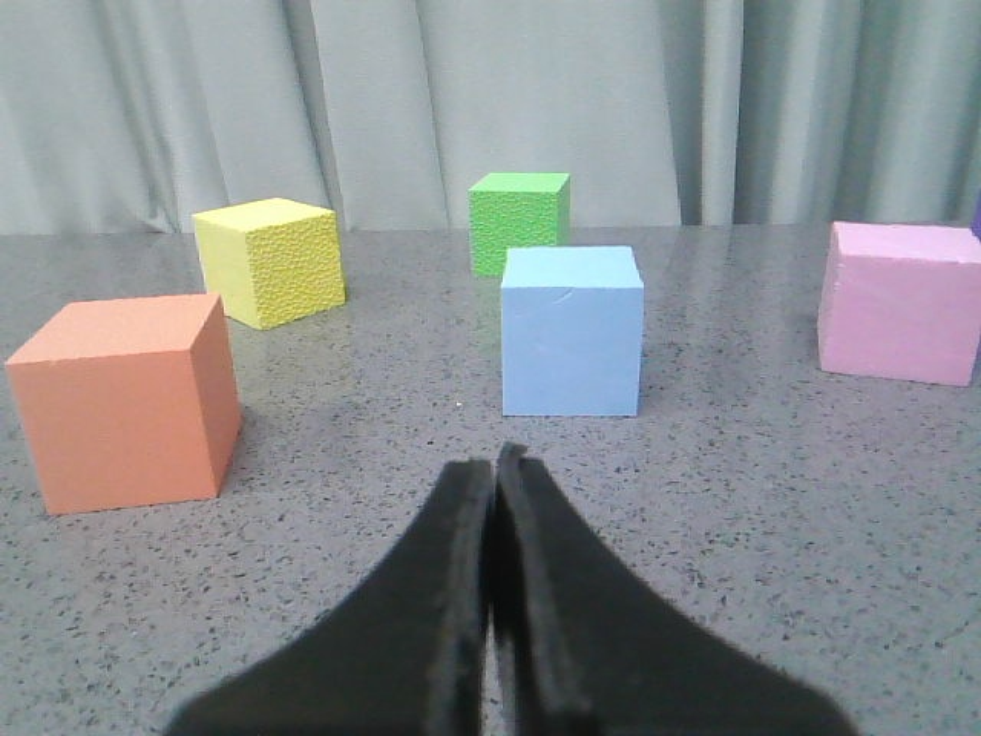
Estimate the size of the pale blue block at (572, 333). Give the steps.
Physical size ≈ 8.0 cm
Edges: (572, 247), (572, 414)
Apparent size = 414 - 247 = 167 px
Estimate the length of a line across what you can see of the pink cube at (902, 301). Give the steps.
Physical size ≈ 7.6 cm
Edges: (894, 377), (910, 226)
Apparent size = √((910 - 894)² + (377 - 226)²) = 152 px
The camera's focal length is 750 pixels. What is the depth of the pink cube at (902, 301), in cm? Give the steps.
Depth = focal length · physical size / apparent size = 750 · 7.6 / 152 = 37.5 cm
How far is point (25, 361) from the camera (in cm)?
25.6
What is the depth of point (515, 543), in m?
0.095
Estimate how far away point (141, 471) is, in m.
0.277
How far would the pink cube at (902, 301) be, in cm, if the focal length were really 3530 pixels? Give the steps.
Depth = focal length · physical size / apparent size = 3530 · 7.6 / 152 = 176.5 cm
